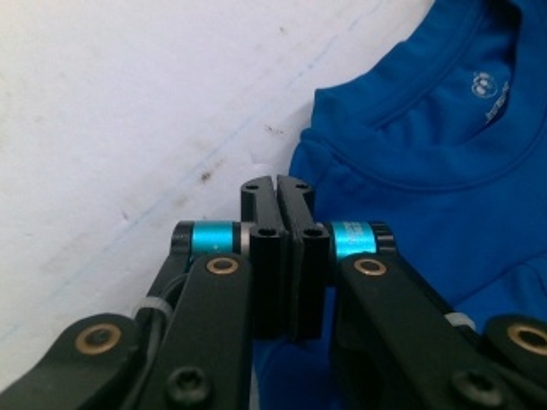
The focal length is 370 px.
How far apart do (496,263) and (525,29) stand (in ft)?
0.399

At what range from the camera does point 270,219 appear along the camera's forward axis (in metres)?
0.086

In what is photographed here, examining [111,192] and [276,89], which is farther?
[276,89]

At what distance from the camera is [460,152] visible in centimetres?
13.6

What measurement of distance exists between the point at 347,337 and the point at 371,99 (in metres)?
0.105

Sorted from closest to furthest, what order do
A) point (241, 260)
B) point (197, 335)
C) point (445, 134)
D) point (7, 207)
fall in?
point (197, 335)
point (241, 260)
point (7, 207)
point (445, 134)

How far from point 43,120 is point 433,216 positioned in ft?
0.459

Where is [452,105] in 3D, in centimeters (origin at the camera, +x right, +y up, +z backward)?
(7.1, 4.0, -15.5)

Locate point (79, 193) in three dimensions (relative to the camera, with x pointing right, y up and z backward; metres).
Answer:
(-0.066, 0.004, -0.120)

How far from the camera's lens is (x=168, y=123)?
0.138 metres

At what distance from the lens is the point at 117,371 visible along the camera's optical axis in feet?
0.163

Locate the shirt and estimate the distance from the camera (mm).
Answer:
(458, 171), 129 mm

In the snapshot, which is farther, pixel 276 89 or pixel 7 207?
pixel 276 89

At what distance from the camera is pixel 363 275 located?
71mm

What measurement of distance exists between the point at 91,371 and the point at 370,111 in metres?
0.126

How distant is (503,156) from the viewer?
0.480 ft

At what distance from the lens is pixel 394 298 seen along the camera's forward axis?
6.5cm

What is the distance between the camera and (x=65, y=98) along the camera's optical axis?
136mm
